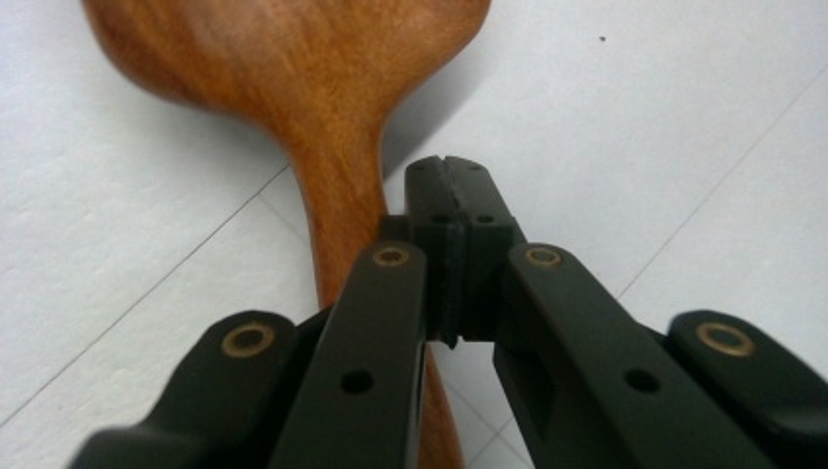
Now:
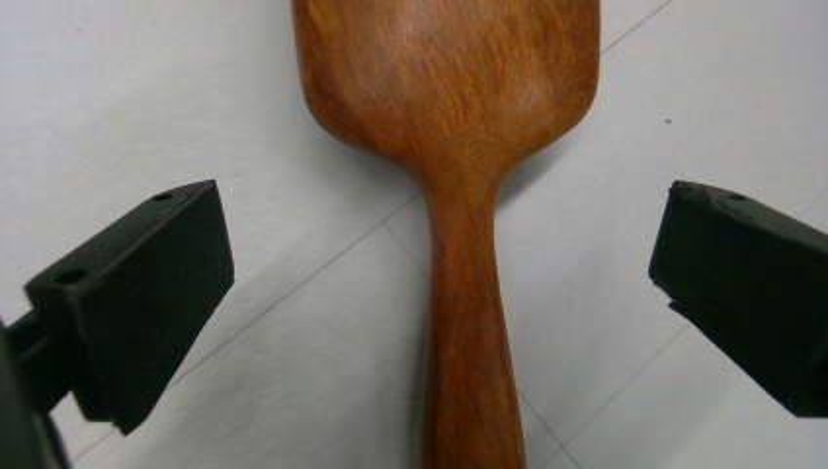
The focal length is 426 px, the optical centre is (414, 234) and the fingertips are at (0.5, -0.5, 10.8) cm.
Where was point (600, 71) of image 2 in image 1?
out of view
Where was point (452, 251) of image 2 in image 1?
[327, 222]
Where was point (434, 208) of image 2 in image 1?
[298, 170]
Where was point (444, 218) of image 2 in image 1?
[311, 182]
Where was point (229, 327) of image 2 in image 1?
[75, 340]
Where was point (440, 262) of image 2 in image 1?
[317, 237]
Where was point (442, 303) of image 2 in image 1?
[328, 287]
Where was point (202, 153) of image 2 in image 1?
[11, 126]
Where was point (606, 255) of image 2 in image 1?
[538, 207]
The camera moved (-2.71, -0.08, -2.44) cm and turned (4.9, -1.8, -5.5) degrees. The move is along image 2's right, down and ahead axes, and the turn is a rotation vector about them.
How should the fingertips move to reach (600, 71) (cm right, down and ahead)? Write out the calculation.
Same point in image 1: out of view, so can't triangulate
Depth ≈ 15.3 cm
Right of the camera = (x - centre x) * depth / focal length = (600 - 414) * 15.3 / 426 = 6.7 cm
Down from the camera = (y - centre y) * depth / focal length = (71 - 234) * 15.3 / 426 = -5.9 cm
Offset = (right, down, depth) - fingertips = (6.7, -5.9, 15.3) - (0.5, -0.5, 10.8) = (6.2, -5.4, 4.5) cm
Between the fingers? no
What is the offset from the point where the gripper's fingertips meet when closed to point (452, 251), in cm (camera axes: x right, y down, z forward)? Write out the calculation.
Same point in image 1: (327, 222)
Lens distortion: small
Corrected for the turn = (327, 222) rotated by (-4.9, 1.8, 5.5) degrees = (341, 251)
Shift in x = 341 - 452 = -111 px
Pixels from centre = 341 - 414 = -73 px
Depth = (focal length * move right - pixels from centre * move ahead) / shift = (426 * (-2.71) - (-73) * (-2.44)) / (-111) = (-1154.46 - 178.12) / (-111) = -1332.58 / (-111) = 12.0 cm
Right of the camera = (x - centre x) * depth / focal length = (452 - 414) * 12.0 / 426 = 1.1 cm
Down from the camera = (y - centre y) * depth / focal length = (251 - 234) * 12.0 / 426 = 0.5 cm
Offset = (right, down, depth) - fingertips = (1.1, 0.5, 12.0) - (0.5, -0.5, 10.8) = (0.6, 1.0, 1.2) cm
Between the fingers? maybe
